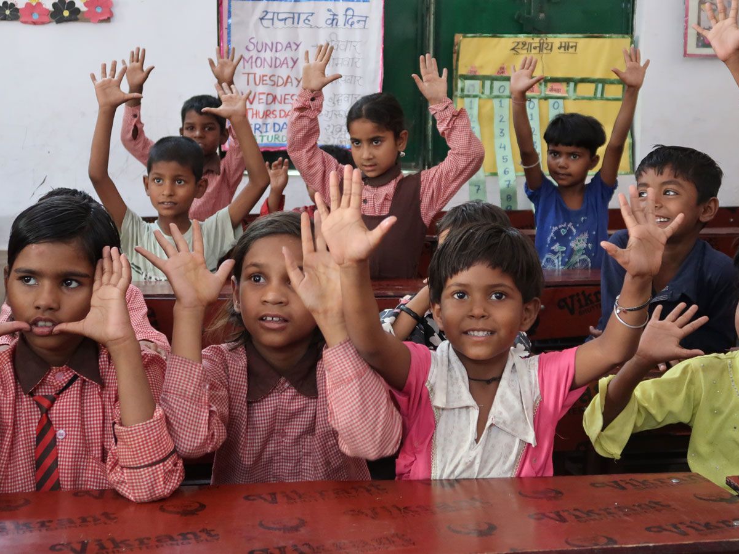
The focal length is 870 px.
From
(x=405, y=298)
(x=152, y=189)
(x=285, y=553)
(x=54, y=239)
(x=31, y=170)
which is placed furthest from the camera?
(x=31, y=170)

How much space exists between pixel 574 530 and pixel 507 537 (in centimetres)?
9

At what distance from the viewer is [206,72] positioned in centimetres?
537

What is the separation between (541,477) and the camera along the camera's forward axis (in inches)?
49.6

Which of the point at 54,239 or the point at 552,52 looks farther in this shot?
the point at 552,52

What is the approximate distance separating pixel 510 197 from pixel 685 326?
4.21 meters

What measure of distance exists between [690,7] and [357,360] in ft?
16.9

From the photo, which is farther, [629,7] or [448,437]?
[629,7]

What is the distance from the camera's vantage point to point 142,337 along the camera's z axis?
1.91 metres

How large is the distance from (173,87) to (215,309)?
315 cm

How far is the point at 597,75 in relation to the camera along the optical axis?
225 inches

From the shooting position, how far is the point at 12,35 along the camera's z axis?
5245 millimetres

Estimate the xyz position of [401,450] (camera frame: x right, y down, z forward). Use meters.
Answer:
(0.06, 0.30, 1.51)

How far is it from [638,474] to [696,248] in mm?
1295

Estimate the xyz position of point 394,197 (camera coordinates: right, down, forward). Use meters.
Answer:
(0.10, -0.30, 3.30)

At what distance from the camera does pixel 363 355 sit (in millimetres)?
1367

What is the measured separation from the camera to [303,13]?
5.46m

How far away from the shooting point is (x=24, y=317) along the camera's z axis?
1.44m

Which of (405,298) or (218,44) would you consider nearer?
(405,298)

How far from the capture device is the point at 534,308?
1.59m

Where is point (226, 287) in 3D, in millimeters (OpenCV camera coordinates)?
(-430, 31, 2640)

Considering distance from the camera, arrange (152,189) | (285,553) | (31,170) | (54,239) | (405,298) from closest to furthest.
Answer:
(285,553) < (54,239) < (405,298) < (152,189) < (31,170)

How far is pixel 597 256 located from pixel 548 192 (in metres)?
0.34
